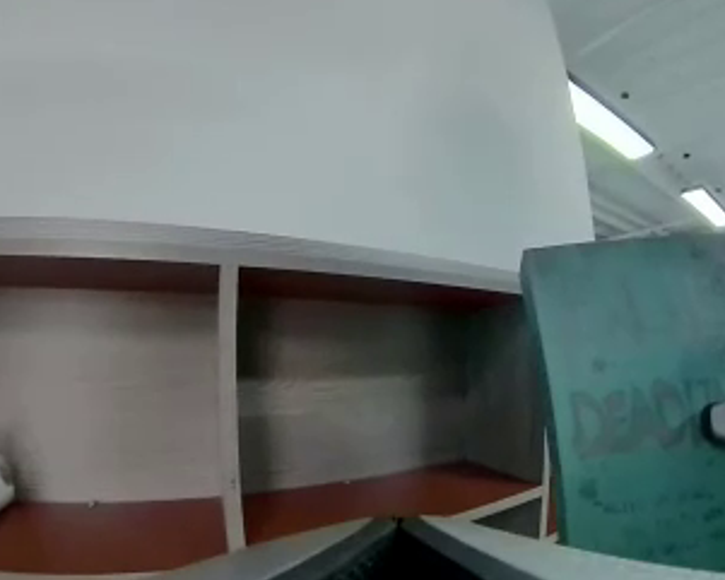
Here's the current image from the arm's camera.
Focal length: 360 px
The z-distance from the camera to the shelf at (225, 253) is 9.3 inches.
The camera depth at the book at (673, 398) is 6.5 inches.
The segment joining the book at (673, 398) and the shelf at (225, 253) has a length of 11.6 inches.
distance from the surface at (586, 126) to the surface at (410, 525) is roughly 90.9 inches
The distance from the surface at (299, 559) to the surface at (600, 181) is 158.9 inches.
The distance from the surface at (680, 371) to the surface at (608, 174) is 146.3 inches.
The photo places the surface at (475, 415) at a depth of 16.8 inches.
